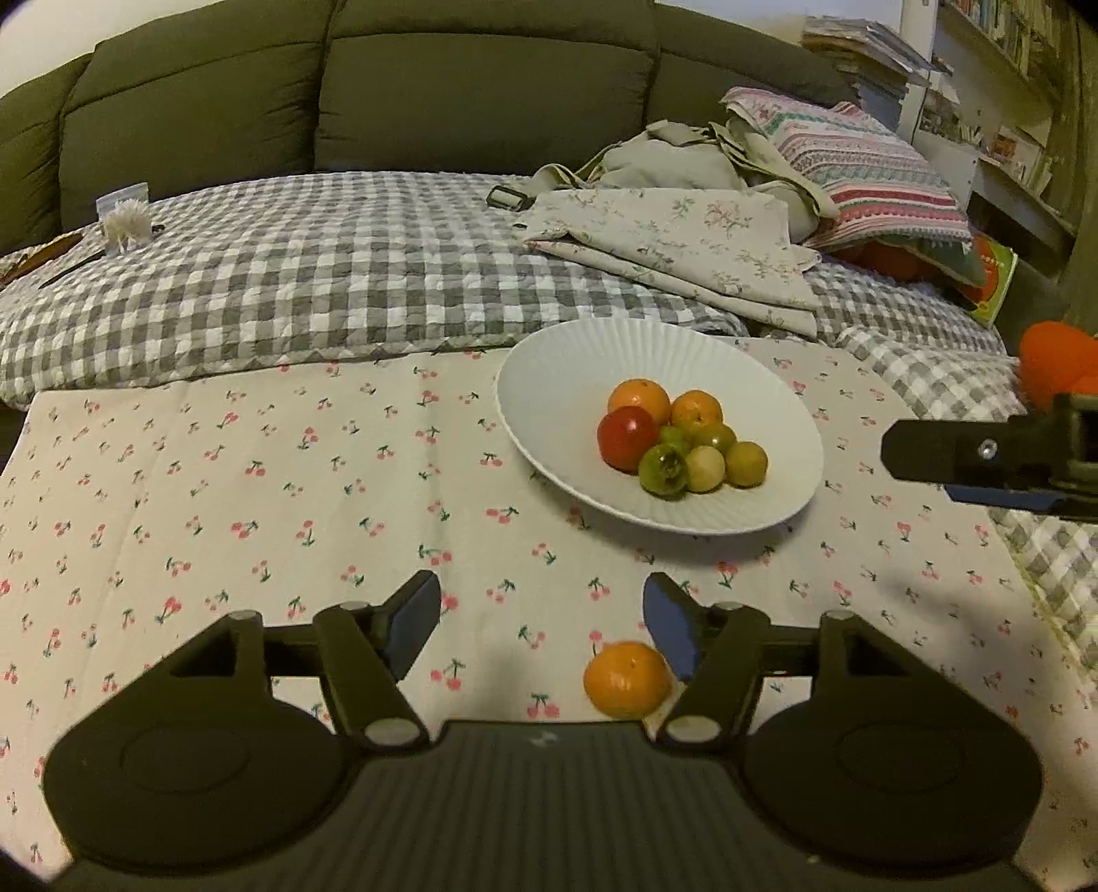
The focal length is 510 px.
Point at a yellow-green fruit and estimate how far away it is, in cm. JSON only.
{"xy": [745, 462], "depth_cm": 28.0}
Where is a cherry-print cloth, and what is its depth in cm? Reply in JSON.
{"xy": [287, 493], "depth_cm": 28.0}
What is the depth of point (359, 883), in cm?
3.4
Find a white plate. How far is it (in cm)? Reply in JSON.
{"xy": [554, 382], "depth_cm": 34.5}
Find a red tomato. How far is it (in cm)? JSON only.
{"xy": [626, 431], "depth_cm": 29.1}
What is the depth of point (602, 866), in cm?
3.9
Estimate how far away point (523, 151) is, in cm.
74.1
